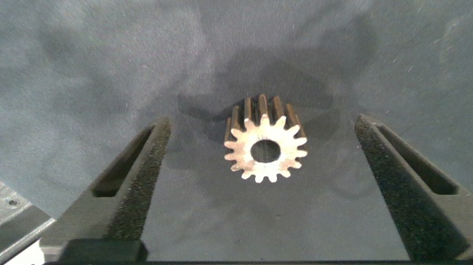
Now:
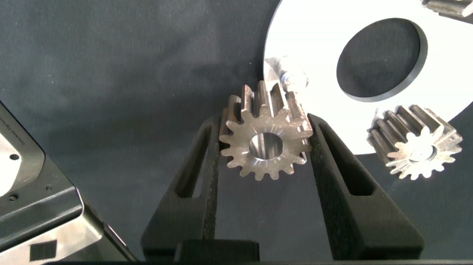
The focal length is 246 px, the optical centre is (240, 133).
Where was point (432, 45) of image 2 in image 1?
out of view
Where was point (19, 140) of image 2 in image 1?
out of view
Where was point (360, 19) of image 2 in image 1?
out of view
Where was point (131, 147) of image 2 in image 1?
[21, 90]
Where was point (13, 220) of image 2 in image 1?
out of view
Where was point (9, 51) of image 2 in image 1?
out of view
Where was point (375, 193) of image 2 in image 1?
on the gripper
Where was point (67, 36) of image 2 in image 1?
out of view
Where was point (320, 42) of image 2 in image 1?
out of view
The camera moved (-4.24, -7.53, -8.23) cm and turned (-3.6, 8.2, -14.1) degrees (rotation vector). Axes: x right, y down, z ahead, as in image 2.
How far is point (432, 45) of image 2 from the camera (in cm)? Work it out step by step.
Match in image 1: out of view, so can't triangulate
Estimated depth ≈ 13.6 cm
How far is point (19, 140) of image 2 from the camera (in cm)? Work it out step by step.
Match in image 1: out of view, so can't triangulate
Estimated depth ≈ 26.3 cm
